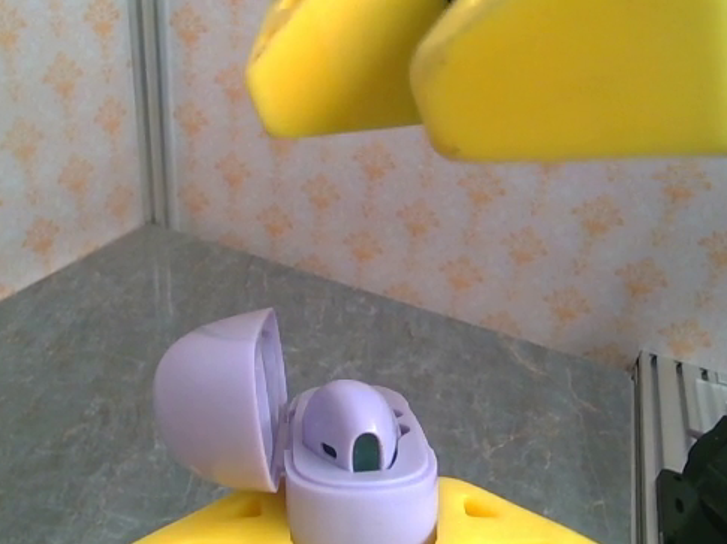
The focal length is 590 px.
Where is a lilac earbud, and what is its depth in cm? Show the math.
Pixel: (350, 429)
Edge pixels: (302, 425), (397, 425)
Size in pixels = 397 - 302 = 95 px
True size ≈ 1.2 cm
Distance = focal length · true size / size in pixels = 590 · 1.2 / 95 = 7.5 cm
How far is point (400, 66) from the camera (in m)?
0.135
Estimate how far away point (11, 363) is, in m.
0.590
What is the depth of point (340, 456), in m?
0.072
